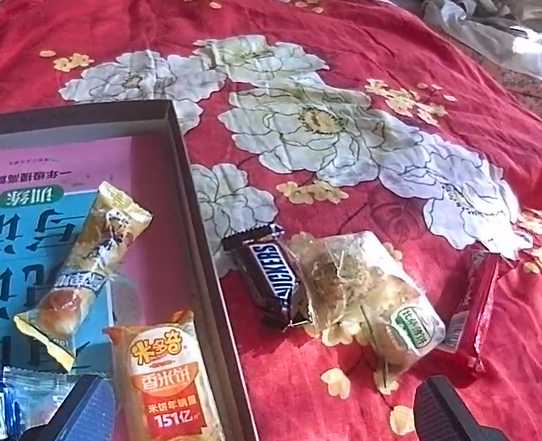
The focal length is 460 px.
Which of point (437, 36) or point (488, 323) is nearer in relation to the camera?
point (488, 323)

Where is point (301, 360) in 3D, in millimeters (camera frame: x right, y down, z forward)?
(17, 78, 249)

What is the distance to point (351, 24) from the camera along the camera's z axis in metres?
0.65

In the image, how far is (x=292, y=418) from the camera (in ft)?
0.73

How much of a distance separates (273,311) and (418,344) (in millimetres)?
86

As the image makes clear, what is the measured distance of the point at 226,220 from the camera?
0.32 m

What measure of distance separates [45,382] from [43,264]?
0.321 ft

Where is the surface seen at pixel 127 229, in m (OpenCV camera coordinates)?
(-0.088, 0.005, 0.272)

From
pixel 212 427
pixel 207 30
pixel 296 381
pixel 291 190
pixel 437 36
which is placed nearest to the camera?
pixel 212 427

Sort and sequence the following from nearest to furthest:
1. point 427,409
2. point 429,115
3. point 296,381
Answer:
point 427,409 < point 296,381 < point 429,115

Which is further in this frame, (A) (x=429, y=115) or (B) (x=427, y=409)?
(A) (x=429, y=115)

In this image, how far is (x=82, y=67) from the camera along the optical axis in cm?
44.7

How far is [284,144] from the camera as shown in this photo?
1.261ft

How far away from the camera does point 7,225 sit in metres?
0.28

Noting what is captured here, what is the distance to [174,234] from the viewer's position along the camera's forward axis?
29.6cm

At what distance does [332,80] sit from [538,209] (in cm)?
25.6

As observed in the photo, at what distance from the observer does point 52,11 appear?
1.745 feet

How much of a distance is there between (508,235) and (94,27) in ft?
1.72

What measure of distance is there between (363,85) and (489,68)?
106.7 centimetres

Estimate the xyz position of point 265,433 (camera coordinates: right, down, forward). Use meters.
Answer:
(-0.003, 0.108, 0.216)

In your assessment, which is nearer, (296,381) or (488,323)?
(296,381)

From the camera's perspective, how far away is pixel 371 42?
613mm

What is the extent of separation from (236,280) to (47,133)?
0.20 metres
